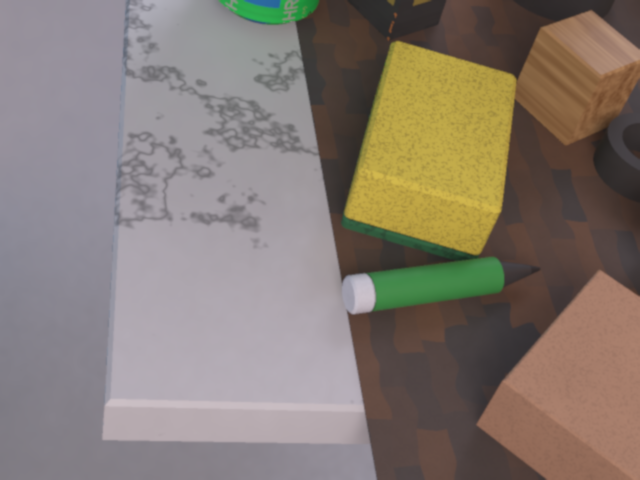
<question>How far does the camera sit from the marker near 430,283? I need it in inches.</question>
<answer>approx. 16.8 inches</answer>
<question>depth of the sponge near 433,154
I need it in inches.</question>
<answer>approx. 17.5 inches</answer>
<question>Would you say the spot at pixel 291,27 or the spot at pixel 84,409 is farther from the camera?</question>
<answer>the spot at pixel 84,409</answer>
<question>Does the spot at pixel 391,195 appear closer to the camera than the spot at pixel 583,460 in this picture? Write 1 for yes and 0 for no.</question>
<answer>0</answer>
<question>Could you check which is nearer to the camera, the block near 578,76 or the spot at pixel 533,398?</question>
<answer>the spot at pixel 533,398</answer>
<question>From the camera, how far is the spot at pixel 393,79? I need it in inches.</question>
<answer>approx. 18.7 inches</answer>
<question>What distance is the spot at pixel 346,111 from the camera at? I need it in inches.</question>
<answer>approx. 20.1 inches</answer>
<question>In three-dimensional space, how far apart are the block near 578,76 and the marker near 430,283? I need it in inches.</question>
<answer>approx. 5.9 inches</answer>
